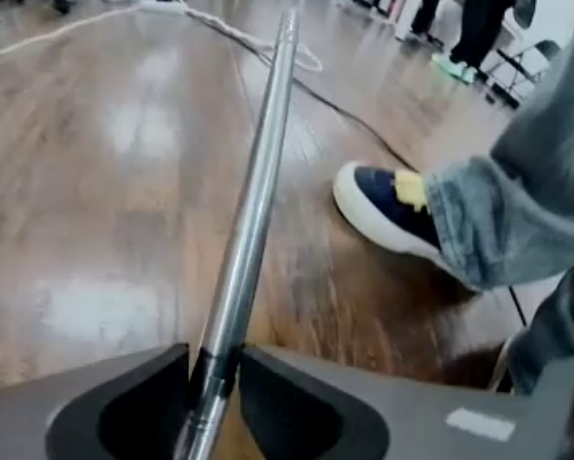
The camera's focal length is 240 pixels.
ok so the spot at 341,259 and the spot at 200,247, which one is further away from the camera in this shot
spot at 341,259

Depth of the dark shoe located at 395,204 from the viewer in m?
0.267

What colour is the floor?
The floor is brown.

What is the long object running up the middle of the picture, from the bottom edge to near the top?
A shiny metal rod

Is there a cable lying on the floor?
Yes, there is a cable lying on the floor.

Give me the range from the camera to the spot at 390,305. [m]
0.258

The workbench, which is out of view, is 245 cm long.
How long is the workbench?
The workbench is 245 cm long.

